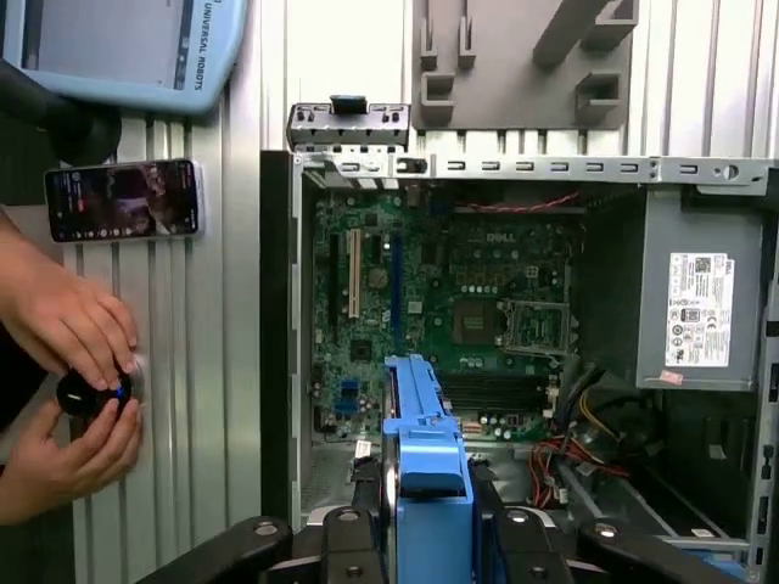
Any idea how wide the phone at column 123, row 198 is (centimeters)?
7.6 cm

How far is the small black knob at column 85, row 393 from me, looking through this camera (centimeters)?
46.7 cm

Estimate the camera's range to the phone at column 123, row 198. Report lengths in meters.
0.487 m

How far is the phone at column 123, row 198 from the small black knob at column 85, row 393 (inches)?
7.8 in

